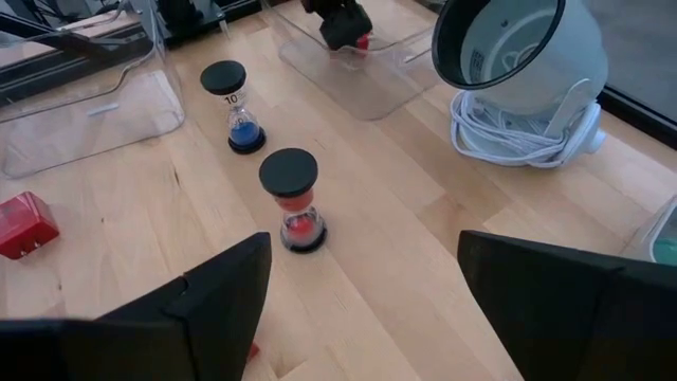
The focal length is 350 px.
the red charger at (x=29, y=231) left-right relation to gripper - Left.
required lateral move for the red sand timer at (x=288, y=170) - Left.
